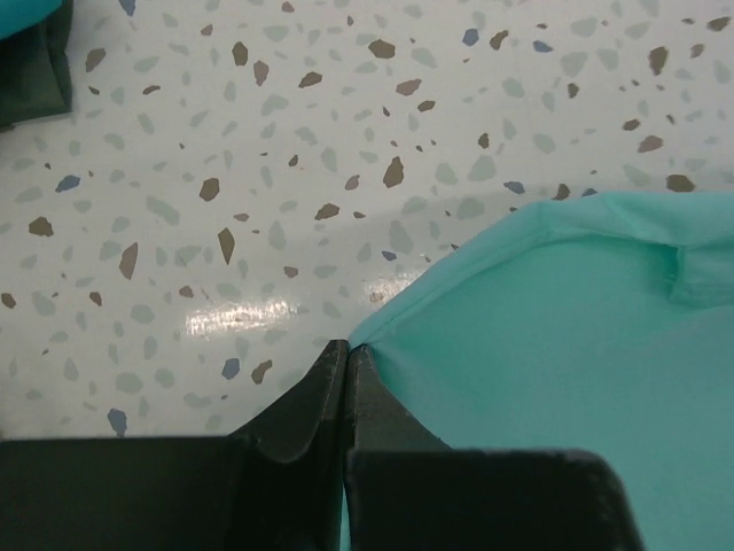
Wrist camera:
Am I right that pixel (482, 115) is closer to the camera than pixel (517, 274), or not? Write 1 for yes and 0 for no. Answer: 0
Say whether pixel (137, 473) sits closer to the lens than pixel (216, 380) does. Write 1 for yes and 0 for no. Answer: 1
Need depth of pixel (382, 61) from the camera. Answer: 35cm.
does pixel (569, 85) sit further than 15cm away from the lens
Write 1 for yes and 0 for no. Answer: 1
Camera distance of pixel (565, 49)? Answer: 35cm.
How much distance lies between pixel (569, 85) and pixel (137, 473), point to point? Answer: 39cm.
What distance separates pixel (216, 380) from pixel (517, 274)? Answer: 22cm.
